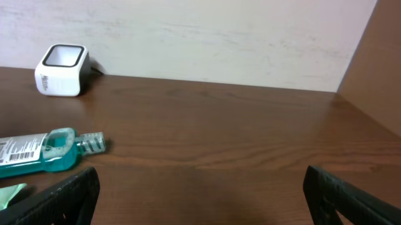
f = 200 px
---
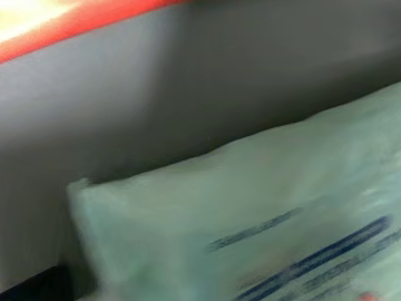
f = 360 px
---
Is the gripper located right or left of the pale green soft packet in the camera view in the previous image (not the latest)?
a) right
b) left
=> a) right
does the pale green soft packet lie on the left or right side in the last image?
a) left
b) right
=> b) right
